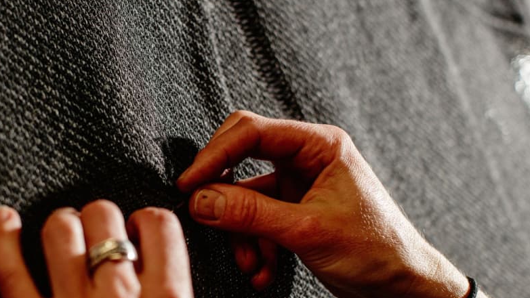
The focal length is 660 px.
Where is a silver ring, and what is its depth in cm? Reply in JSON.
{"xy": [110, 252], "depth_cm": 28.5}
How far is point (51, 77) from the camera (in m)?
0.338
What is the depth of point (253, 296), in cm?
38.5
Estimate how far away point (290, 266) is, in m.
0.403
